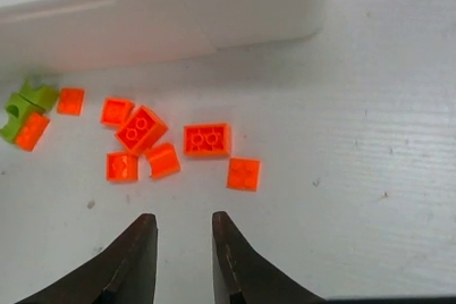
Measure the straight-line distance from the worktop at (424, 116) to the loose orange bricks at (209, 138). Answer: roughly 11 centimeters
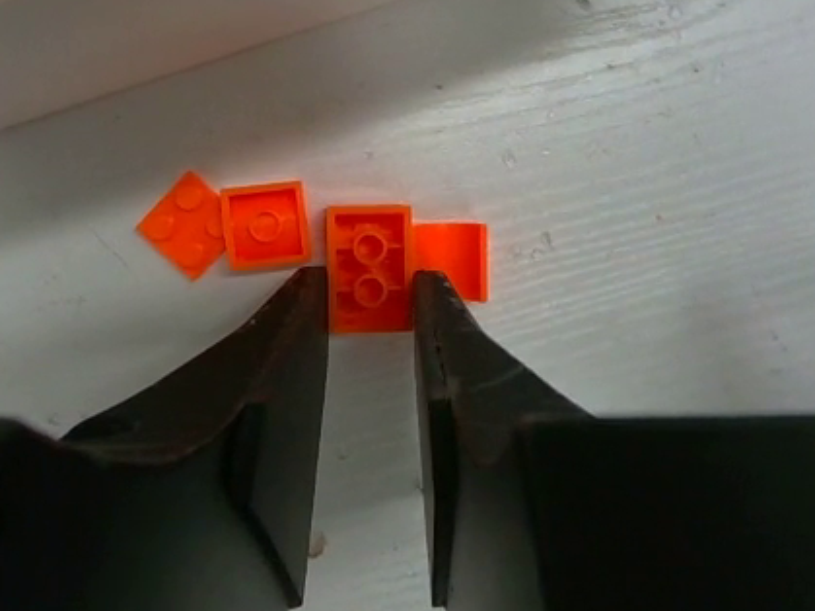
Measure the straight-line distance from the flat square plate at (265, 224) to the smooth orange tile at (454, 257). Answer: roughly 4 centimeters
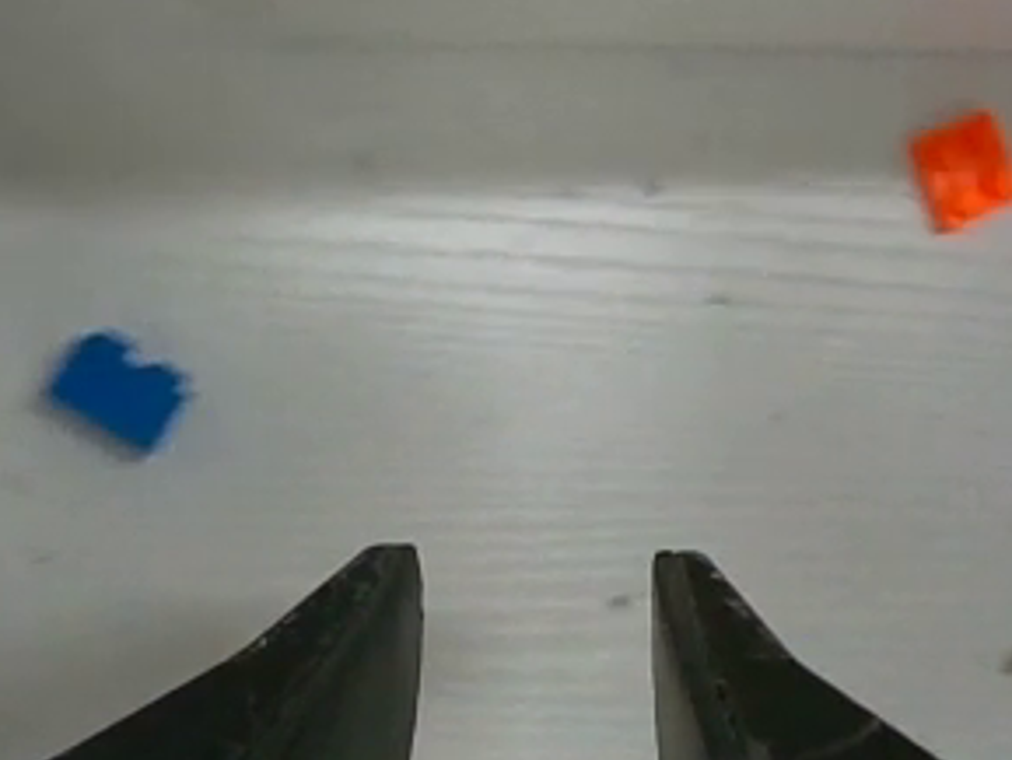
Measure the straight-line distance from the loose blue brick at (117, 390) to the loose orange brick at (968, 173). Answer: roughly 14 centimeters
